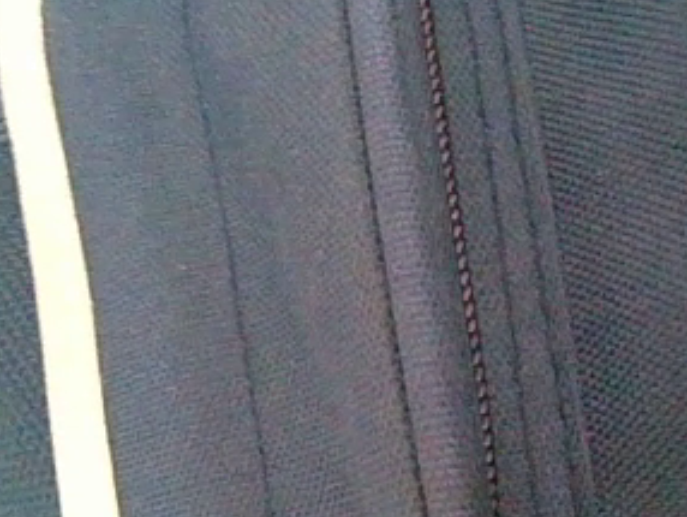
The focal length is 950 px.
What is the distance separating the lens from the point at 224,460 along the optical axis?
0.376ft

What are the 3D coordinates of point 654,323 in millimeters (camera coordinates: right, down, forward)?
(34, 7, 100)

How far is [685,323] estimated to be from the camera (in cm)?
9.9

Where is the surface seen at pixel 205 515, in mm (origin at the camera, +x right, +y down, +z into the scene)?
(-17, 31, 114)

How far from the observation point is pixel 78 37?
13.1 cm

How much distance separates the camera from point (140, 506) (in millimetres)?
118

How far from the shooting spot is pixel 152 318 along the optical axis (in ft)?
0.397

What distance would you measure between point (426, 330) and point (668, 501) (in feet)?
0.111

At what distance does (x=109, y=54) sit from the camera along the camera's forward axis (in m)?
0.129

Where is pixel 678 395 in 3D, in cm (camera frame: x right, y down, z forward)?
(3.6, 1.5, 9.8)

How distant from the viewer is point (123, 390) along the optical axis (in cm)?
12.1

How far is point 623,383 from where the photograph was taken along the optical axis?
0.099m

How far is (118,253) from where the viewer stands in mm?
124
